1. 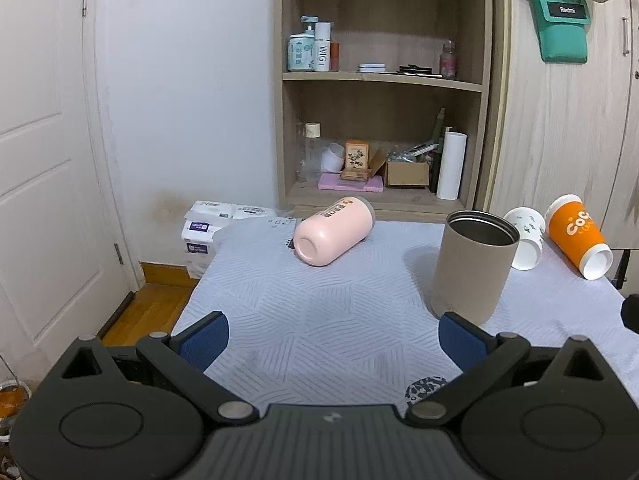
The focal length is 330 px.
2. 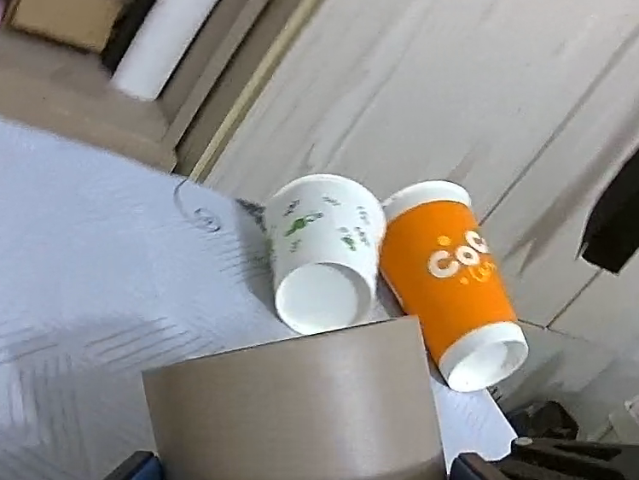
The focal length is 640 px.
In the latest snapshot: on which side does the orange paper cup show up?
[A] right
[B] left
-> A
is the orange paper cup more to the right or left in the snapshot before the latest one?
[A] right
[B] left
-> A
